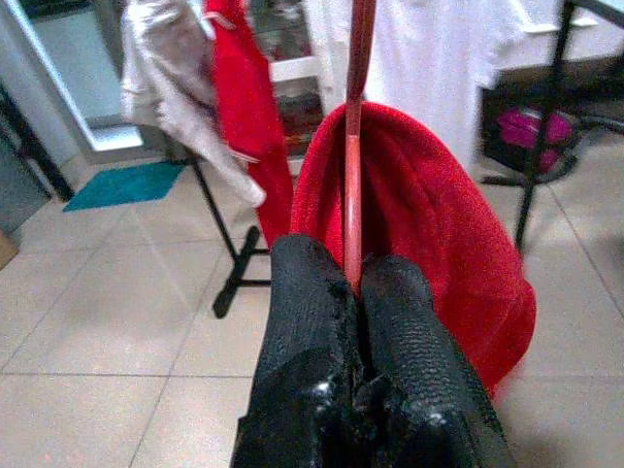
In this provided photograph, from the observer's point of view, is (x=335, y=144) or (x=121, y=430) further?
(x=121, y=430)

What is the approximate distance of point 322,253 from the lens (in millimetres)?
89

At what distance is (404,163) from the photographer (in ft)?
0.39

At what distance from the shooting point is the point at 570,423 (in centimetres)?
80.2

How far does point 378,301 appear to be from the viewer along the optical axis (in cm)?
7.4

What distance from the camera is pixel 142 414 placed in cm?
99.1

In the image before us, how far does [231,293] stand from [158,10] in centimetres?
72.3

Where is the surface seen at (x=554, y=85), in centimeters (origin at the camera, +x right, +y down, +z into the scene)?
(46.4, -28.6, 78.3)

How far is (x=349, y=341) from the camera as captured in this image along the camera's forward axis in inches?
2.51

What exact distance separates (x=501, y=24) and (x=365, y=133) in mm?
663

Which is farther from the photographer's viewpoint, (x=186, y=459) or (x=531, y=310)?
(x=186, y=459)

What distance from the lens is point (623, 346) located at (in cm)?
87.3

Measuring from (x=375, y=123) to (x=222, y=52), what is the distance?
67.5 cm

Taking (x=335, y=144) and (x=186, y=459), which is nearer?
(x=335, y=144)

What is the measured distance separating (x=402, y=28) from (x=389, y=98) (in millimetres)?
149

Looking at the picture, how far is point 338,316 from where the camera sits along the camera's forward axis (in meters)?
0.07

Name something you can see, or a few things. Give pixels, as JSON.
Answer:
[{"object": "thin red hanger", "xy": [356, 144]}]

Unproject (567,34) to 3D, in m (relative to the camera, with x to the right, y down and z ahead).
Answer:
(0.446, -0.348, 0.713)
